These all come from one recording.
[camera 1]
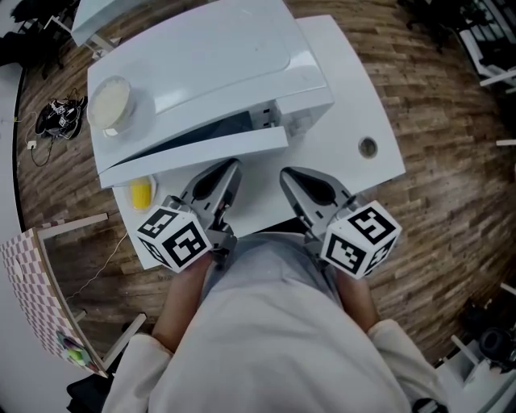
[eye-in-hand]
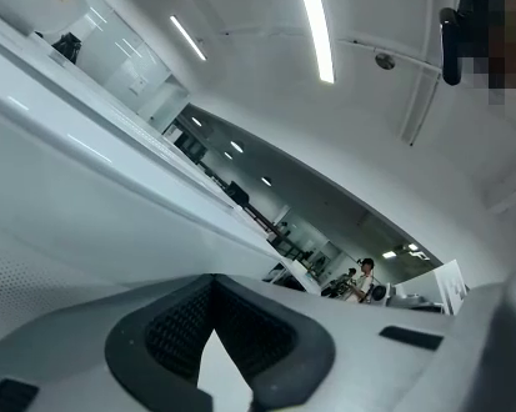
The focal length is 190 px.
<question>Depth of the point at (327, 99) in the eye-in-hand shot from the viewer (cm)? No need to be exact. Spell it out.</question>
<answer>Three hundred twenty centimetres.</answer>
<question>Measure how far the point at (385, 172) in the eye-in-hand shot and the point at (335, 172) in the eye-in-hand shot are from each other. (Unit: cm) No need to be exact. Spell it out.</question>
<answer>Seventy-seven centimetres.</answer>
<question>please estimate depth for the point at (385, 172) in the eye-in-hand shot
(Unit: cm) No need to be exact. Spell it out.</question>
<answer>Two hundred seventy-four centimetres.</answer>
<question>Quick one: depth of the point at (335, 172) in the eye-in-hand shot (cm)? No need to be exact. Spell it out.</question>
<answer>Three hundred three centimetres.</answer>
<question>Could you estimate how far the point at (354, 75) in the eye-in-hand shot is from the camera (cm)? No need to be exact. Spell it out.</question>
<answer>Two hundred forty-two centimetres.</answer>
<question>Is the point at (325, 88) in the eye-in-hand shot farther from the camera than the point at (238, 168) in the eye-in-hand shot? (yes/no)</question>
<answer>No.</answer>
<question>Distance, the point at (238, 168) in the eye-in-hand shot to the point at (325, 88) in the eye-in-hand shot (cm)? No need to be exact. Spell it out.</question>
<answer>Two hundred eighty-five centimetres.</answer>
